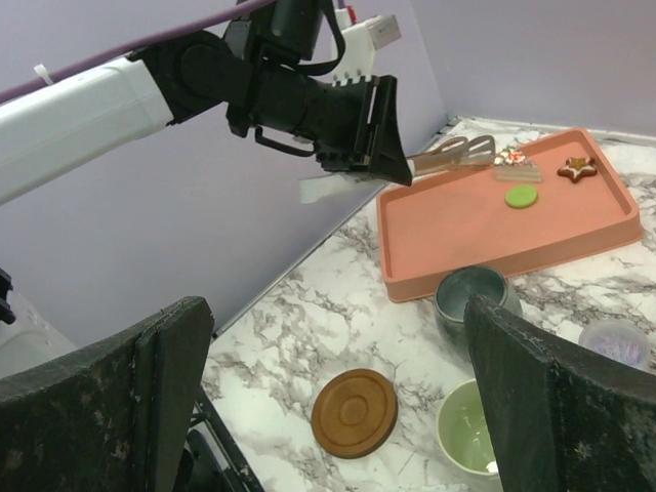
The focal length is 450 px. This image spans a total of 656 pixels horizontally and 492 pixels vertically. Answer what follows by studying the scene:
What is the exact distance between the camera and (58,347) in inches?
14.90

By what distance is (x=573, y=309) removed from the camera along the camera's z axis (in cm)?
50.2

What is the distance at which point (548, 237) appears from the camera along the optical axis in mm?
573

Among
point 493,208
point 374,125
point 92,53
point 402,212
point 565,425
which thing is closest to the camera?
point 565,425

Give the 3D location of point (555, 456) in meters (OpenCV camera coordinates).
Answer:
(0.043, 0.040, 0.081)

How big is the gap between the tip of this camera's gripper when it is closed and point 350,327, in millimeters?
499

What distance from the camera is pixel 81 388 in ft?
0.268

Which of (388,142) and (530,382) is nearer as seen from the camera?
(530,382)

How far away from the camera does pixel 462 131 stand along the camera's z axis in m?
0.869

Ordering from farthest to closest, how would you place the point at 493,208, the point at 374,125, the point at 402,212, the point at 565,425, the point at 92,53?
the point at 402,212, the point at 493,208, the point at 92,53, the point at 374,125, the point at 565,425

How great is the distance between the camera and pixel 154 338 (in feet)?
0.360

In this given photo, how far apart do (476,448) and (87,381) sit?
0.425 meters

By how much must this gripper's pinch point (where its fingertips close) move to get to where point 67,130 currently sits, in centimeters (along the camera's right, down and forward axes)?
(-18.8, -10.2, 17.6)

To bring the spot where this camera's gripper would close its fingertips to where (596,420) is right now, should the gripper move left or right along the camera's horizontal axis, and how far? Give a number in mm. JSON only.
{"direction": "right", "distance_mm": 39}

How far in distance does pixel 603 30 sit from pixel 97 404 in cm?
73.7

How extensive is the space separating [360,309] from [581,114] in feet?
1.581

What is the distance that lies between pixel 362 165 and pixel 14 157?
0.282m

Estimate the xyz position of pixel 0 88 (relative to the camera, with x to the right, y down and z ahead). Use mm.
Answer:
(-385, -185, 540)

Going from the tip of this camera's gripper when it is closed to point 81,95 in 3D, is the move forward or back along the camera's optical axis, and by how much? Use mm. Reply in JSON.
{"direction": "forward", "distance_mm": 172}

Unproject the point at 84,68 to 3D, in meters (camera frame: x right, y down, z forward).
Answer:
(-0.180, -0.132, 0.337)

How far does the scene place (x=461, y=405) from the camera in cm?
41.0

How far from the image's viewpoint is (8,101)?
32.0 cm

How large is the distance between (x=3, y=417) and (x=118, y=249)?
0.665m

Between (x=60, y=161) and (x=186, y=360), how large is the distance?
10.65 inches

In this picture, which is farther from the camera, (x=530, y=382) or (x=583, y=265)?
(x=583, y=265)

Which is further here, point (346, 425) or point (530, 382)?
point (346, 425)

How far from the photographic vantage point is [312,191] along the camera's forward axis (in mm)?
456
